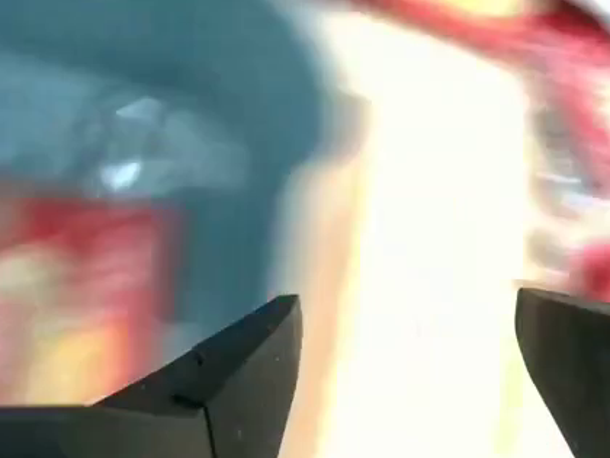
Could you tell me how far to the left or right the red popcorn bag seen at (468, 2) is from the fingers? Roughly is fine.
Right 5 cm.
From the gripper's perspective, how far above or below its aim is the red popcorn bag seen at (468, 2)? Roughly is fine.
Up 9 cm.
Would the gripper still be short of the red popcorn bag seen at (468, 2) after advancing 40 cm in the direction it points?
Nope.
